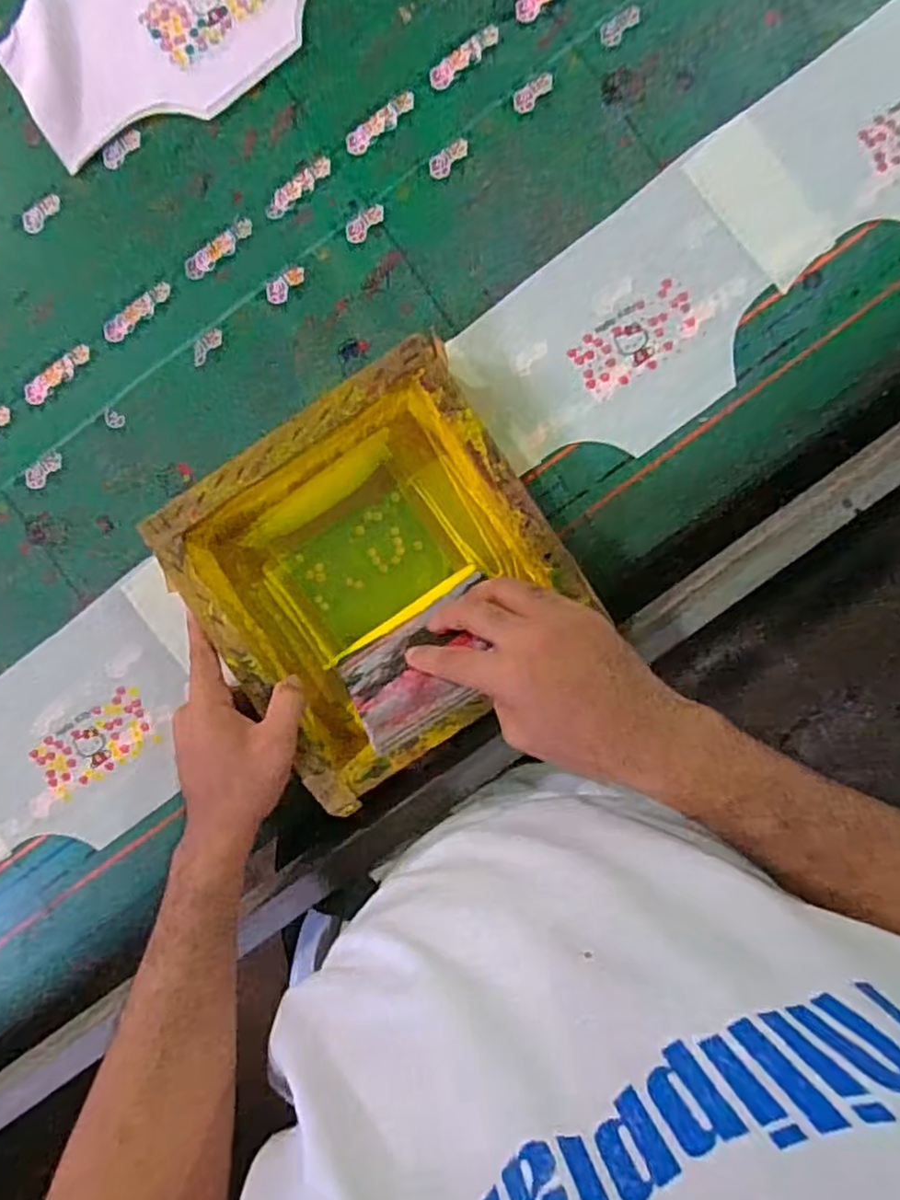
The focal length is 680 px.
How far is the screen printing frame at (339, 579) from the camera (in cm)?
49.4
